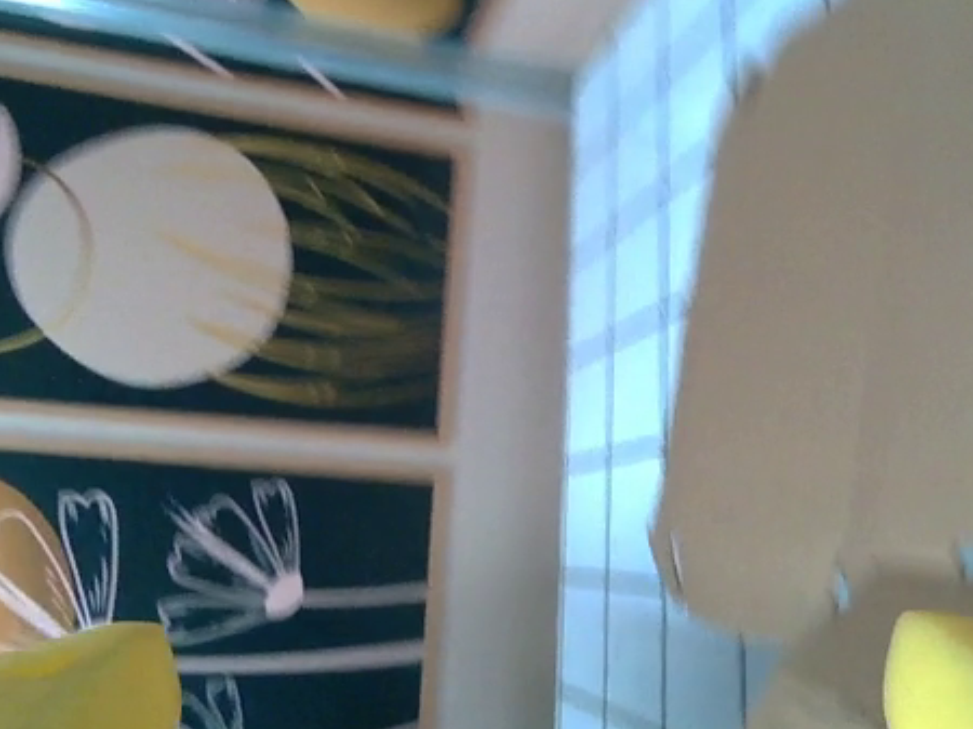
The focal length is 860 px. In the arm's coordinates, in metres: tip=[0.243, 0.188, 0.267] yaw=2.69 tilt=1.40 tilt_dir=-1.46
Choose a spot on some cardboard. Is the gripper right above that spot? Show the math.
Cardboard: pixel (945, 327)
Spot straight below the gripper: right of the picture
Error right in the picture: about -0.158 m
Error up in the picture: about 0.177 m
Picture right, in the arm's axes = (cos(yaw), sin(yaw)) = (cos(2.69), sin(2.69)) = (-0.900, 0.436)
Picture up, in the arm's axes = (-sin(yaw), cos(yaw)) = (-0.436, -0.900)
Move = error right * picture right + error up * picture up = -0.158 * (-0.900, 0.436) + 0.177 * (-0.436, -0.900) = (0.065, -0.228) m
Target = tip + move = (0.243, 0.188) + (0.065, -0.228) = (0.308, -0.040) m
Distance to move = sqrt(0.065^2 + (-0.228)^2) = 0.237 m
Lined up (within 0.02 m)? 0.237 >= 0.02, so no
